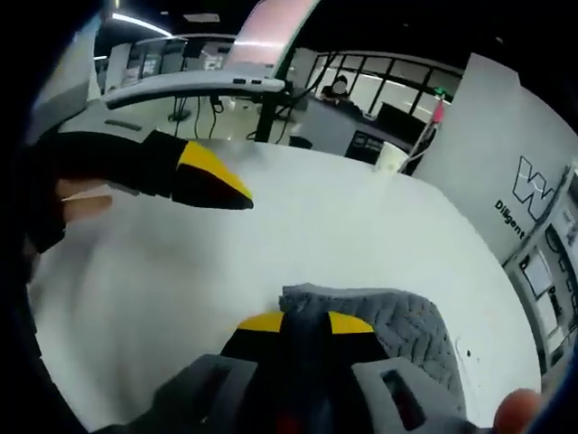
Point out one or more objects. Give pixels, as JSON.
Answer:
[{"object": "towel", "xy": [402, 327]}]

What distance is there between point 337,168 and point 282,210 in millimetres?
218

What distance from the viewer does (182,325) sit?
0.106 meters

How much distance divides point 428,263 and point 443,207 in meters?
0.436

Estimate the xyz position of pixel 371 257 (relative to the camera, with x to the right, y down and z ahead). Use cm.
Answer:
(9.0, 3.7, 22.2)

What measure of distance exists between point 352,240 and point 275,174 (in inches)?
6.15

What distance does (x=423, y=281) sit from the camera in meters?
0.218

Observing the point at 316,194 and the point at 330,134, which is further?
the point at 330,134

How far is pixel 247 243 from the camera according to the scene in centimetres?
18.1

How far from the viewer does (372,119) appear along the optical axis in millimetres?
2285

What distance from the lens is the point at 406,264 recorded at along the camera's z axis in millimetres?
234

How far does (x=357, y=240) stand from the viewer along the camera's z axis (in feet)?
0.780

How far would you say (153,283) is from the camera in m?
0.117

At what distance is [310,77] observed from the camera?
197.32 inches

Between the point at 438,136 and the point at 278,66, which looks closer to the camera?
the point at 278,66

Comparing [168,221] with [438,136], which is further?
[438,136]

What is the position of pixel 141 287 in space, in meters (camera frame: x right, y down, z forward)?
(-0.127, 0.049, 0.110)

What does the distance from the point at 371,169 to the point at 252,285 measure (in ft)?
1.501
